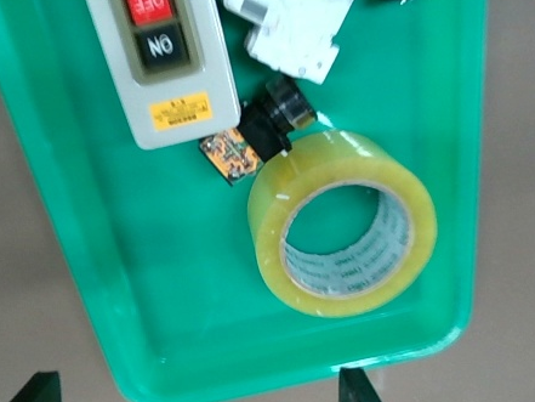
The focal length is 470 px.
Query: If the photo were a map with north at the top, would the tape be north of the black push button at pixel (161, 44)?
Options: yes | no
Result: no
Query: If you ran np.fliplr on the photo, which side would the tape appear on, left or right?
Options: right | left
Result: left
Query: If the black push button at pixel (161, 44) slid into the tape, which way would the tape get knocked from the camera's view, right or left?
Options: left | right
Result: right
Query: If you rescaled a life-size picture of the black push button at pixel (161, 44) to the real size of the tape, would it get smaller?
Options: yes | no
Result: no
